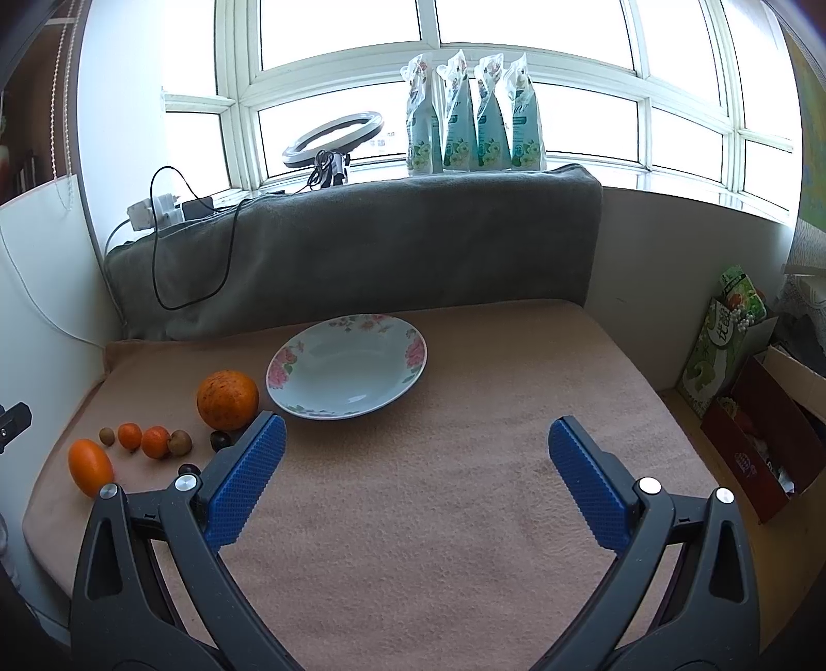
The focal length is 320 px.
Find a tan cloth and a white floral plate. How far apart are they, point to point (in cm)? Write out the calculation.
Tan cloth: pixel (417, 534), depth ≈ 19.3 cm
White floral plate: pixel (345, 366), depth ≈ 36.8 cm
Difference across the image ≈ 13.1 cm
Depth difference = 36.8 - 19.3 = 17.5 cm
Straight-line distance = sqrt(difference across the image^2 + depth difference^2) = sqrt(13.1^2 + 17.5^2) = 21.9 cm
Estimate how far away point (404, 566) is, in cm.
17.1
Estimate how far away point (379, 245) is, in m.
0.384
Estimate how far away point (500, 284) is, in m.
0.425
